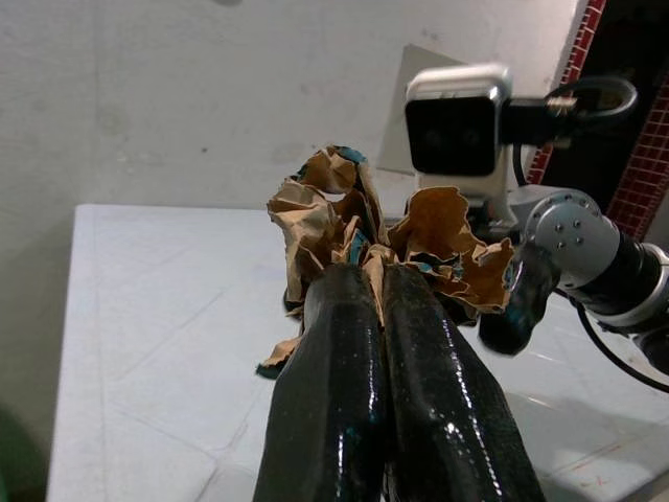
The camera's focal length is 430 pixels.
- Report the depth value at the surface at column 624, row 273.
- 0.288 m.
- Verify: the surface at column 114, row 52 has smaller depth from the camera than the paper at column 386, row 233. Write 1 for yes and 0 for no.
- 0
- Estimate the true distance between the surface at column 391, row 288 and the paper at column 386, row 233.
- 0.041 m.
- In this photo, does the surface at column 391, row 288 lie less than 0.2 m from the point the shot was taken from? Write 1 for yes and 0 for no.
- 1
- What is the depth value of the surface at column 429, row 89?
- 0.197 m.
